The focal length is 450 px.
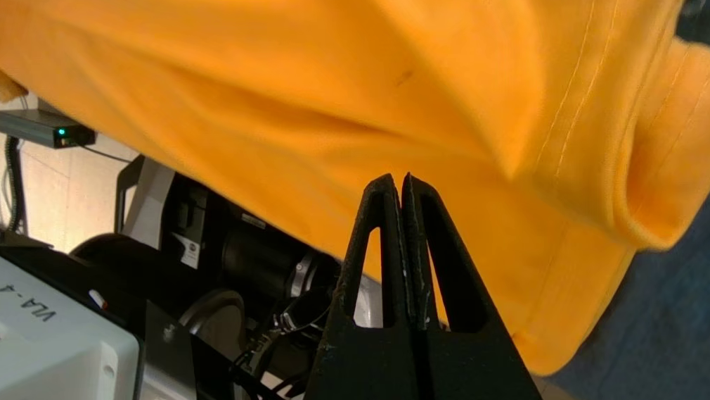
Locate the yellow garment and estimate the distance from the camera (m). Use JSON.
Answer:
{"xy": [329, 55], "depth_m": 0.169}

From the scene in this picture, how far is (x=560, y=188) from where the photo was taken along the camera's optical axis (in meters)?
0.123

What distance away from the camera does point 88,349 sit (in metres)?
0.348

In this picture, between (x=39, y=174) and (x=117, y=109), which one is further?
(x=39, y=174)

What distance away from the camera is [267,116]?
19.8 cm

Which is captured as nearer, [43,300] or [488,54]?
[488,54]

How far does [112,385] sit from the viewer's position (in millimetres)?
358

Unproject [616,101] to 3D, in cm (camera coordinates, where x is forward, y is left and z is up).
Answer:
(11.3, -6.6, 2.5)

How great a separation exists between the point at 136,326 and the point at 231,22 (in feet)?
0.969

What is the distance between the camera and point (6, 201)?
53.87 inches

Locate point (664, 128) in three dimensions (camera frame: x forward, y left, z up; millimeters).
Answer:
(122, -84, 19)

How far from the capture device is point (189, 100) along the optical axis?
216 millimetres

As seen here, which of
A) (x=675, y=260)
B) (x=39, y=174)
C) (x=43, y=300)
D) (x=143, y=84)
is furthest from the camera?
(x=39, y=174)

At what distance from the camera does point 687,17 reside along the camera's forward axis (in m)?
0.134

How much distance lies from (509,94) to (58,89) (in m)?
0.266

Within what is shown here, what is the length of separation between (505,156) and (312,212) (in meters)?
0.107

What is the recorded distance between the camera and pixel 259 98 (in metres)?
0.198

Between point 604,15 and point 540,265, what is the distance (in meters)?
0.088
